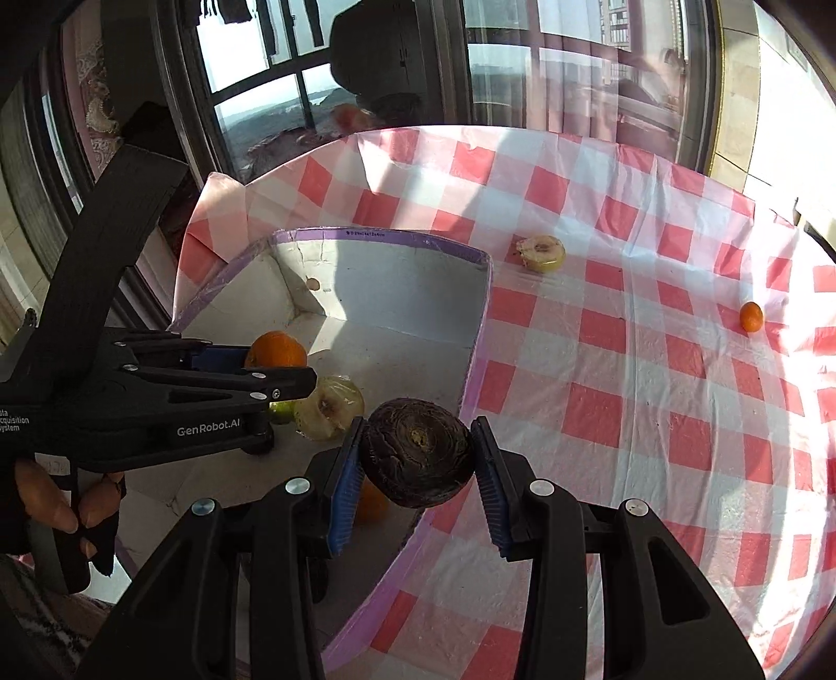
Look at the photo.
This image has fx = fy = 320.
Q: Starting a slow upward pan at the bottom of the picture, which would a viewer see before the other: the small orange fruit near (274, 348) or the larger dark brown fruit near (416, 454)?
A: The larger dark brown fruit
Q: In a camera frame with z pointing forward, is the z-offset from the larger dark brown fruit near (416, 454) to the small orange fruit near (274, 348) positive or negative?
A: Positive
Q: Cropping steadily from the right border, which object starts losing pixels first: the larger dark brown fruit near (416, 454) or the small orange fruit near (274, 348)?
A: The larger dark brown fruit
Q: Were the wrist camera rolled upside down about its lens axis, would the small orange fruit near (274, 348) show up to the left or right of the larger dark brown fruit near (416, 454)?
A: Right
